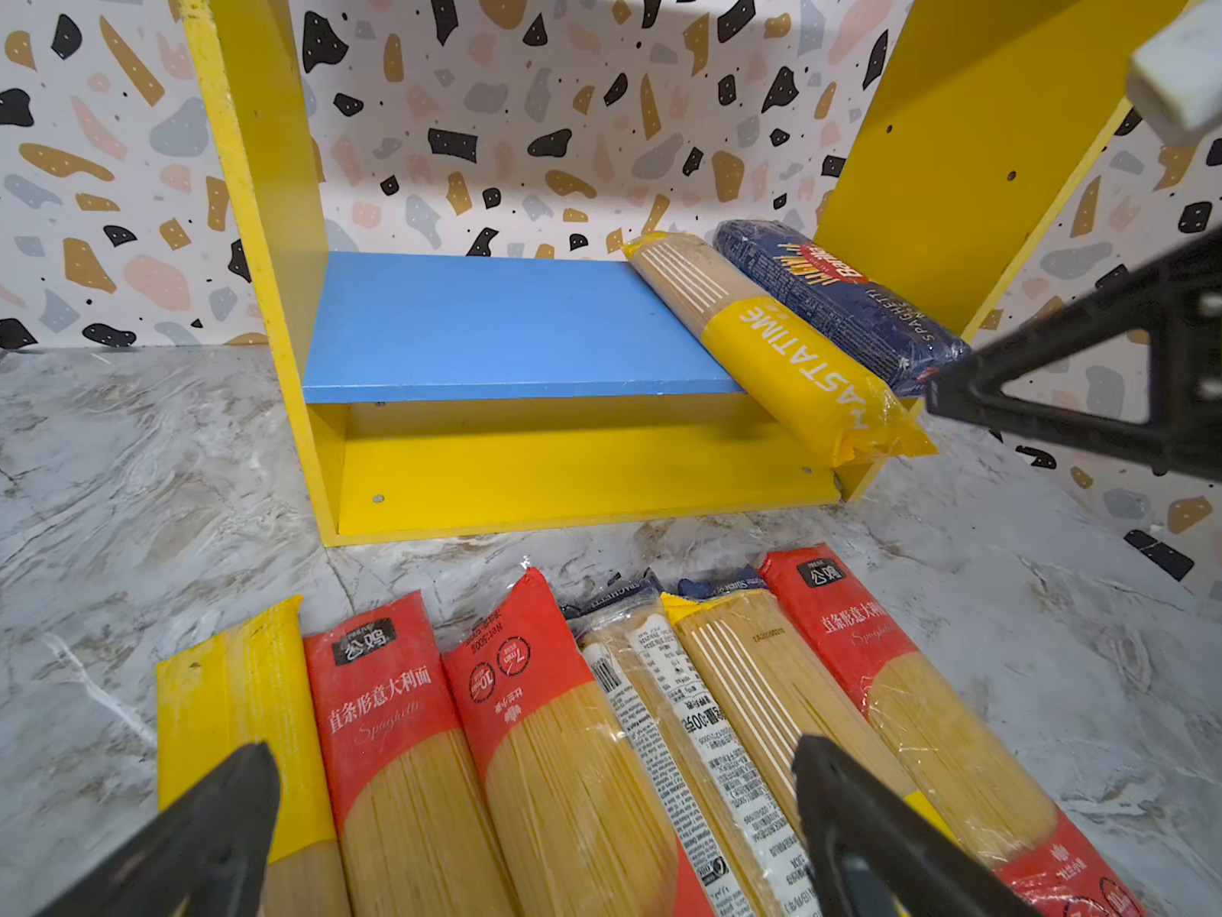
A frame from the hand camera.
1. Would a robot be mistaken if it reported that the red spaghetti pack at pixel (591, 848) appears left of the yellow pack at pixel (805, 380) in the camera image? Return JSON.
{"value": "no"}
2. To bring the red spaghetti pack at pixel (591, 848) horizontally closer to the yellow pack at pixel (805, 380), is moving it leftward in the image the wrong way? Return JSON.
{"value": "yes"}
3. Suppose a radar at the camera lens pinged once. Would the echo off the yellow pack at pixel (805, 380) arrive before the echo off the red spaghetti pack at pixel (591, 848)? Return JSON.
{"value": "no"}
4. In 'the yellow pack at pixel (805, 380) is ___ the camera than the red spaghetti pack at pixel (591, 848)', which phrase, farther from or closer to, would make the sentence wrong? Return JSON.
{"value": "closer to"}
